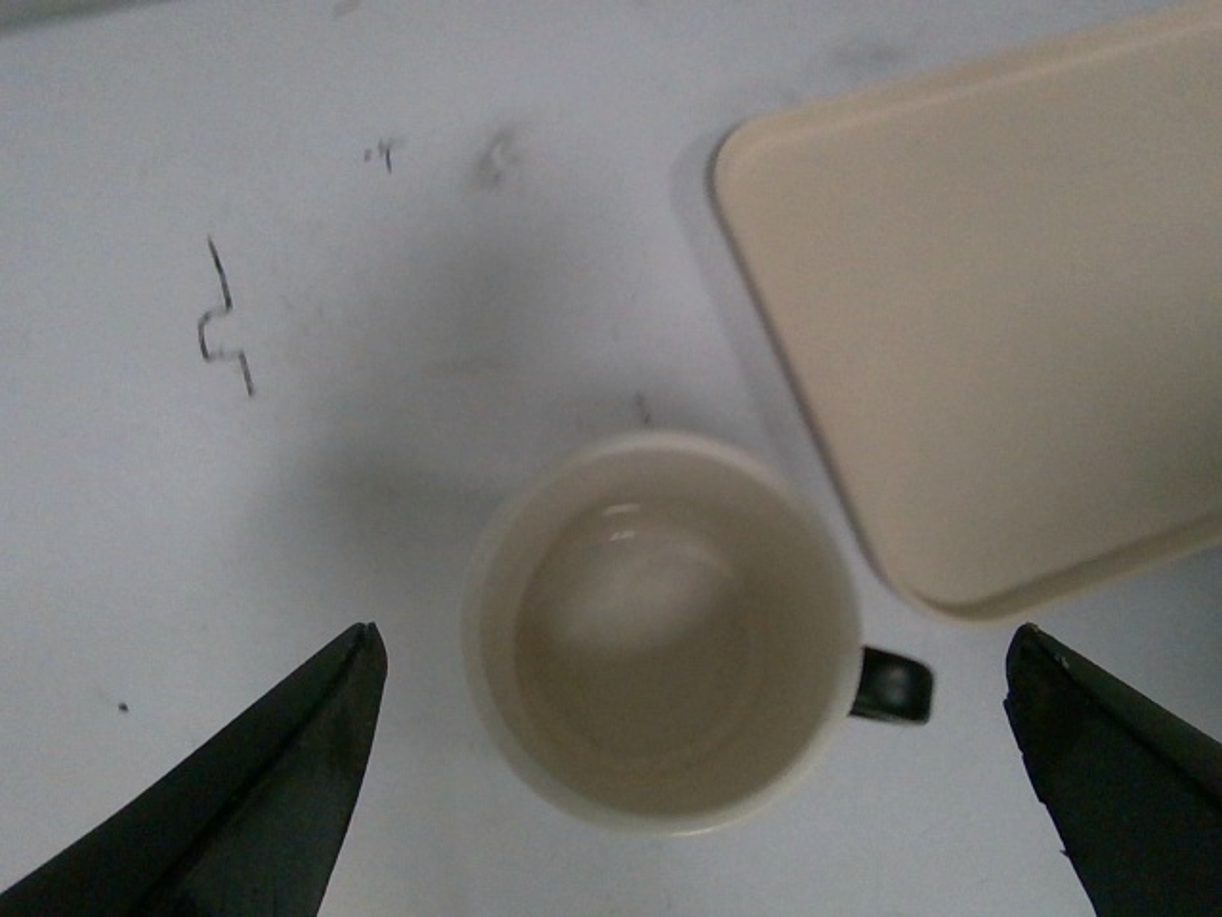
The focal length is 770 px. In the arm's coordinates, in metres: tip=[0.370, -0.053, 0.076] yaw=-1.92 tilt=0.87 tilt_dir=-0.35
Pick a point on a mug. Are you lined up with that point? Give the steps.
Mug: at (669, 660)
Going straight down, the gripper lands at: (627, 696)
Error right in the picture ≈ 0.014 m
Error up in the picture ≈ 0.011 m
Picture right, in the arm's axes = (cos(yaw), sin(yaw)) = (cos(-1.92), sin(-1.92)) = (-0.342, -0.940)
Picture up, in the arm's axes = (-sin(yaw), cos(yaw)) = (0.940, -0.342)
Move = error right × picture right + error up × picture up = 0.014 × (-0.342, -0.940) + 0.011 × (0.940, -0.342) = (0.006, -0.017) m
Target = tip + move = (0.370, -0.053) + (0.006, -0.017) = (0.376, -0.070) m
Distance to move = √(0.006² + (-0.017)²) = 0.018 m
Lined up (within 0.02 m)? 0.018 < 0.02, so yes
